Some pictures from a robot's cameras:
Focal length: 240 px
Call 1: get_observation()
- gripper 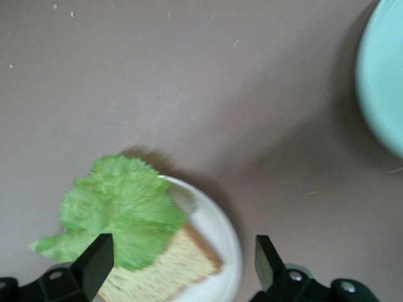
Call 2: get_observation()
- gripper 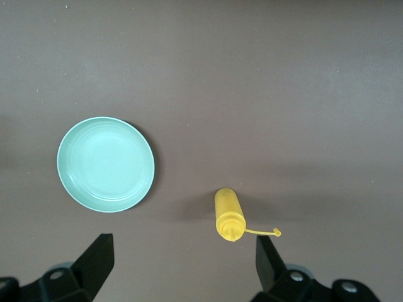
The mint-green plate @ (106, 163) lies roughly 39.5 cm from the fingertips.
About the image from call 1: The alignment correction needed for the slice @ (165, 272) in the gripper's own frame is 3.2 cm left and 9.2 cm down.
